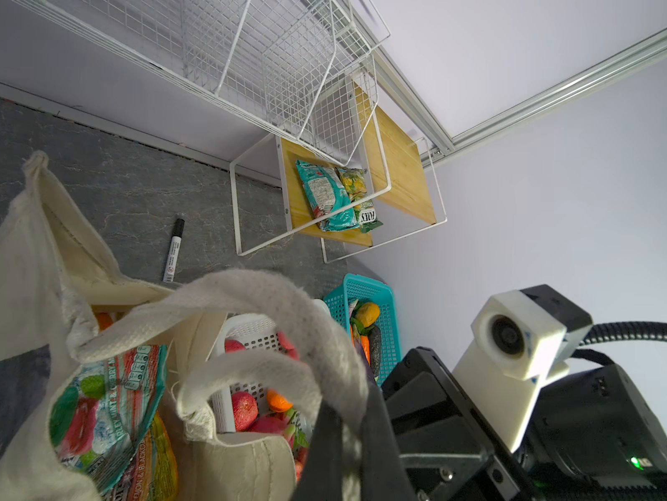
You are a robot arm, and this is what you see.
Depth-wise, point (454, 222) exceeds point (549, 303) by 63.9 cm.
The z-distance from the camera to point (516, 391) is 14.9 cm.
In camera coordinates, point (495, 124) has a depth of 69.7 cm.
